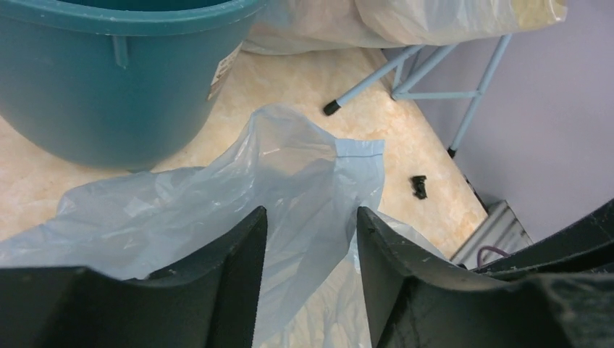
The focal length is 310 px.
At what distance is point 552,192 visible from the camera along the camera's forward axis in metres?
0.584

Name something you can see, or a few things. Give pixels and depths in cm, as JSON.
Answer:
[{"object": "trash bag", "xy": [304, 167], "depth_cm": 16.4}, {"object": "trash bin", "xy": [108, 94], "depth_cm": 19.1}]

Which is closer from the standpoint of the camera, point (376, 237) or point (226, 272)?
point (226, 272)

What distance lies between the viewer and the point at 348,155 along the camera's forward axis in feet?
0.521

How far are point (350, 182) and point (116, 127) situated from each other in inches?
7.49

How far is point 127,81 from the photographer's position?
183 mm

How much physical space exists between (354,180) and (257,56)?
0.414m

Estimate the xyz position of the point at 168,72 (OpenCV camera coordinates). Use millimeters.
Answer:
(-88, -62, 190)

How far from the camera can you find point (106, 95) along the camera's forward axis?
192mm

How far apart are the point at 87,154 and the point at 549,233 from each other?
77.4 centimetres

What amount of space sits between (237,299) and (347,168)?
0.088m

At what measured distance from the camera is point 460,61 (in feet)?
1.930

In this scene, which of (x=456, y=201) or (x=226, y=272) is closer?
(x=226, y=272)

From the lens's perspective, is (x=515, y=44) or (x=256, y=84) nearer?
(x=256, y=84)

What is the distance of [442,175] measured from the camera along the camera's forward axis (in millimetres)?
607

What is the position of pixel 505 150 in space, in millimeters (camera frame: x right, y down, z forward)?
(383, -47, 614)

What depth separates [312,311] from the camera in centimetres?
39.5

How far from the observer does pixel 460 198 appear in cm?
60.7
